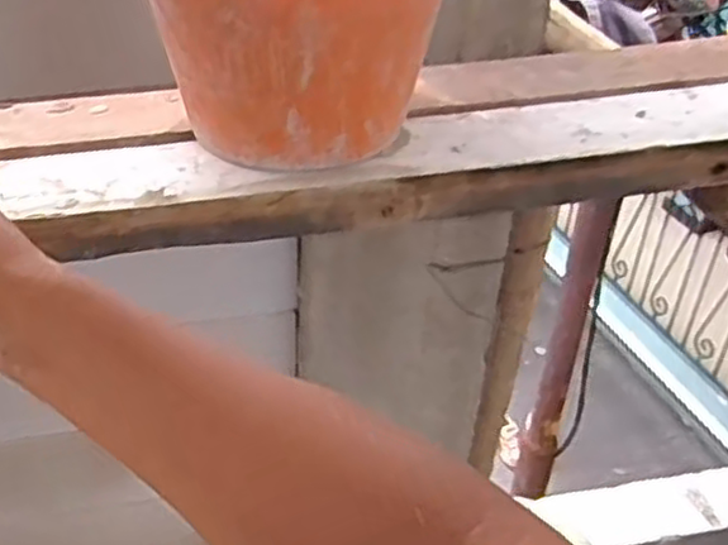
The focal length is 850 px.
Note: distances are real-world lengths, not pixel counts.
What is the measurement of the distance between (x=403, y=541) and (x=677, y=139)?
0.549 m

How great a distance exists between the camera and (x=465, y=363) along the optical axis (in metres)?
1.432

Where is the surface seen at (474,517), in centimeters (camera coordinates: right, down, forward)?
(3.9, 9.3, 33.7)

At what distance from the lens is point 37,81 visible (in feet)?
3.266

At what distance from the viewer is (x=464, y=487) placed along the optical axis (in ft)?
1.129

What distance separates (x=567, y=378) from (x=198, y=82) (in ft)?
7.777

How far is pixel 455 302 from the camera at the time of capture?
1.287 meters

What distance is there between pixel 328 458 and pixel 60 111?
21.65 inches

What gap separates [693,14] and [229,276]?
4.097ft

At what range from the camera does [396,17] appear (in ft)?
2.060

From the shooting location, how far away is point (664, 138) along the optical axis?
0.767 m

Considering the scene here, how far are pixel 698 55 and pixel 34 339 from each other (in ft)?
2.588

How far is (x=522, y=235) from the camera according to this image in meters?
1.371

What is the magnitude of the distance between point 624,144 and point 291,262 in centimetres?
64.8

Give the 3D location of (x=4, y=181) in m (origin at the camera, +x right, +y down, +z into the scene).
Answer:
(-0.302, -0.076, 0.665)

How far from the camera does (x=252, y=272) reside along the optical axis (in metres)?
1.275

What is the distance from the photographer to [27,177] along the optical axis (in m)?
0.674

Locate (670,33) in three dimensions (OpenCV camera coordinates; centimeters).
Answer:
(65.6, -53.3, 198.4)
